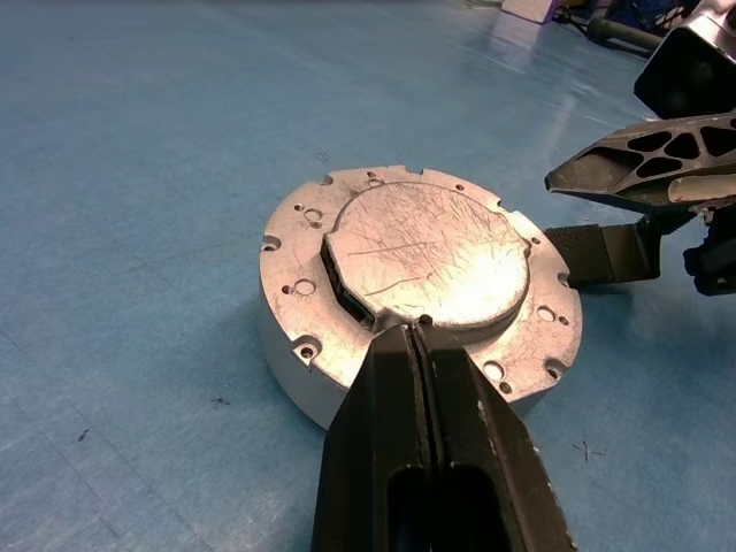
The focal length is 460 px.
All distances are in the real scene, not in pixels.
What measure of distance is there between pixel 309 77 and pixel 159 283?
0.804ft

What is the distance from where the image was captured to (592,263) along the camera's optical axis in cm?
19.6

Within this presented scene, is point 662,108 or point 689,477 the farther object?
point 662,108

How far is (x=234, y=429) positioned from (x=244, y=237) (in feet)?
0.278

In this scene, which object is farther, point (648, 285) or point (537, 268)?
point (648, 285)

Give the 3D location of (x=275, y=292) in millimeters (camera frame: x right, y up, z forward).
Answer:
(-23, -3, 114)

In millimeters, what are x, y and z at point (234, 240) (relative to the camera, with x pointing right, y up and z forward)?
(-53, 16, 180)

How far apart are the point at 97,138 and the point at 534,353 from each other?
21.6cm

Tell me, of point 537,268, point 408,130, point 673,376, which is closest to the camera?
point 537,268

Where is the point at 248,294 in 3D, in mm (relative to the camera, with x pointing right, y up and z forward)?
(-42, -4, 160)

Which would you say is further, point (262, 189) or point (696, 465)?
point (262, 189)

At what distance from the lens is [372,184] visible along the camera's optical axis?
149 mm

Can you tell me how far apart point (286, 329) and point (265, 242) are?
3.1 centimetres

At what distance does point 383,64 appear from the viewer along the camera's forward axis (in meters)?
0.400

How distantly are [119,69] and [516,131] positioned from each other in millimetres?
282

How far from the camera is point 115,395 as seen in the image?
0.122m

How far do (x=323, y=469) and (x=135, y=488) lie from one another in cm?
6.5

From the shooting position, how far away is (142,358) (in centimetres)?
13.2

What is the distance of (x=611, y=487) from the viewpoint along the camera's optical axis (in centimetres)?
13.7

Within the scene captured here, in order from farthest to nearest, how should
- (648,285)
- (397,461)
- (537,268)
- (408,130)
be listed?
(408,130) → (648,285) → (537,268) → (397,461)

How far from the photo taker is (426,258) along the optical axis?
4.83 inches

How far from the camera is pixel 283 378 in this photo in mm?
118

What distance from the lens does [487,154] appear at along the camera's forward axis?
12.16 inches
